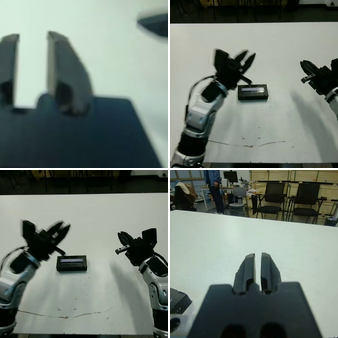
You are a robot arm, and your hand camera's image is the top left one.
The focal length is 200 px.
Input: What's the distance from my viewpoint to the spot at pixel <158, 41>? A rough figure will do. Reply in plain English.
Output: It's about 454 mm away.
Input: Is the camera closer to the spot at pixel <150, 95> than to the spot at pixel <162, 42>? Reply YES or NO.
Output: YES
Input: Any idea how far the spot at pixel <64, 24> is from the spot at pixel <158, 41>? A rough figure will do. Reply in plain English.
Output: Best guess: 197 mm.
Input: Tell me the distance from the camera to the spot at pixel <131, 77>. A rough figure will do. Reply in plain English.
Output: 344 mm from the camera.
